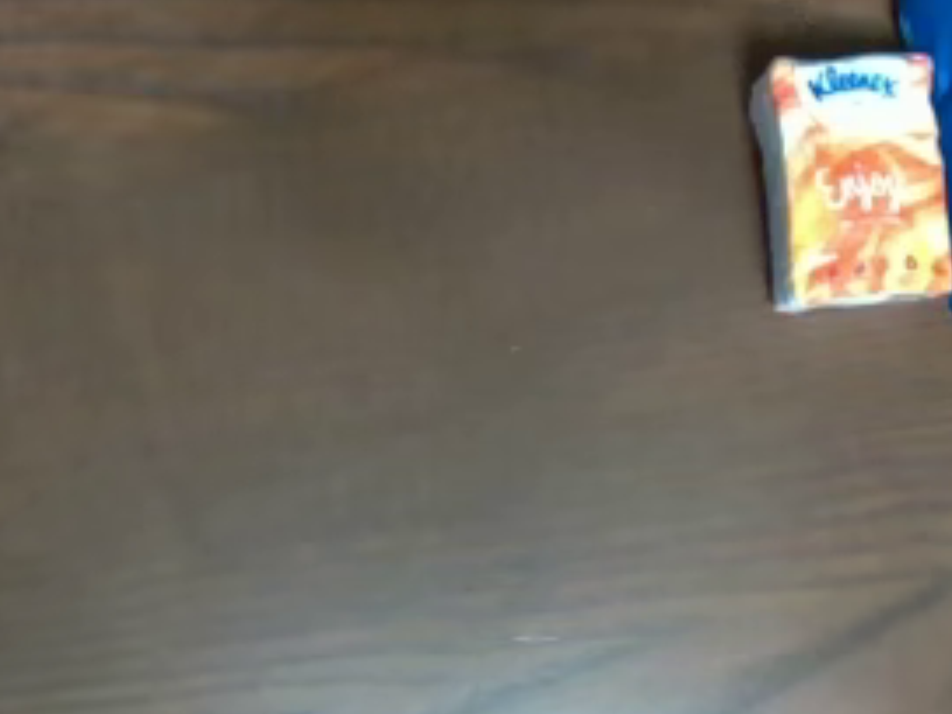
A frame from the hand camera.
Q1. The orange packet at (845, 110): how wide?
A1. 5.5 centimetres

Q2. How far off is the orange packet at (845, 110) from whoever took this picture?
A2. 33.9 centimetres

